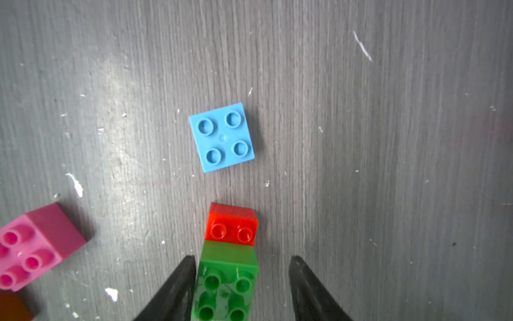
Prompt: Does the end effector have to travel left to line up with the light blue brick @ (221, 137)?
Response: yep

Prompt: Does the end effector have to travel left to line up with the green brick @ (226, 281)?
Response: yep

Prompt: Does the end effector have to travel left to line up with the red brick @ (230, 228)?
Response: yep

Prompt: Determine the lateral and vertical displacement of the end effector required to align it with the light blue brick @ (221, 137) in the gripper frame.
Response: 1.8 cm left, then 5.2 cm up

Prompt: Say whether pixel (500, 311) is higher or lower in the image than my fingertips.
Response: lower

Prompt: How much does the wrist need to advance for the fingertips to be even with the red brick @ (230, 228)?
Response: 1.6 cm

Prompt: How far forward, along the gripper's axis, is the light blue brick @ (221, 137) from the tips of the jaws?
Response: 3.7 cm

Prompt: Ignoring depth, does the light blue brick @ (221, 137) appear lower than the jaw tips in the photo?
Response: nope

